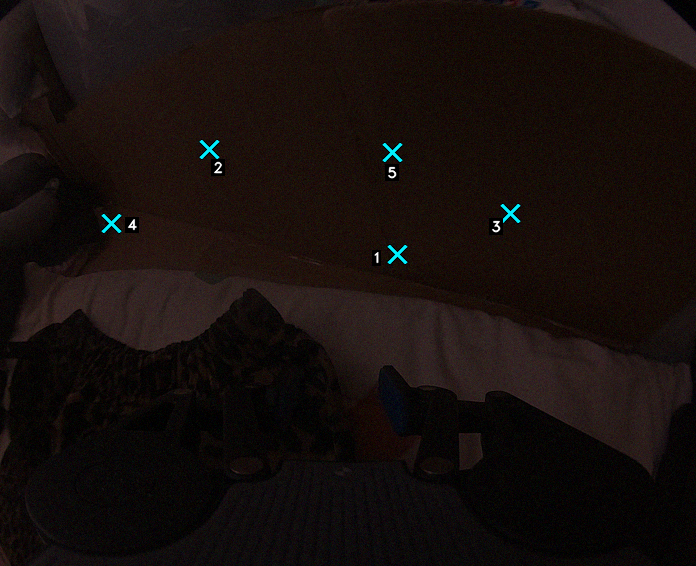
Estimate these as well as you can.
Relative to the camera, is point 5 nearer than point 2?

Yep

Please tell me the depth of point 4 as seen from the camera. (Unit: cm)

Approx. 45.5cm

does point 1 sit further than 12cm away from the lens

Yep

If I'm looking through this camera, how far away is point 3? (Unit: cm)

Approx. 15.3cm

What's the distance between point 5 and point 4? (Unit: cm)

Approx. 53.2cm

